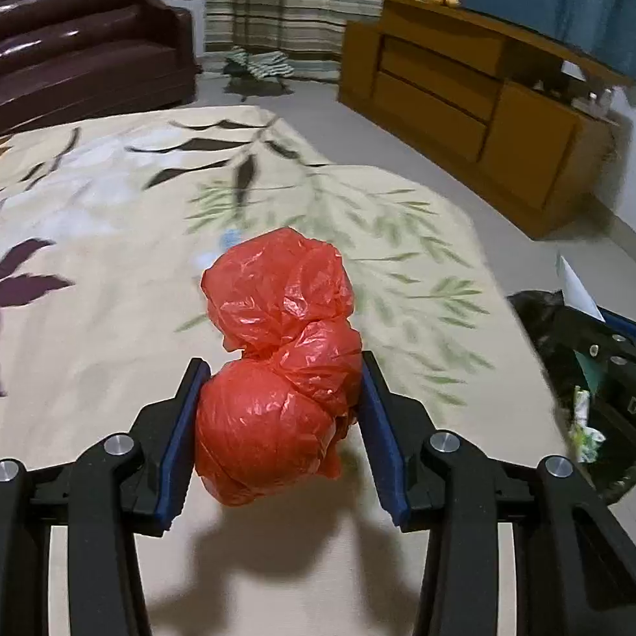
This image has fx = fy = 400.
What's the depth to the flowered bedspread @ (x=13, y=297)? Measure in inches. It's 7.8 inches away.
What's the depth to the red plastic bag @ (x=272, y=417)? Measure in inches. It's 3.5 inches away.
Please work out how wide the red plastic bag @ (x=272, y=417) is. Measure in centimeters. Best guess: 3.6 centimeters.
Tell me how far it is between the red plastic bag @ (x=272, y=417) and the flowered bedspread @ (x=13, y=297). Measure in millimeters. The distance is about 192 millimeters.
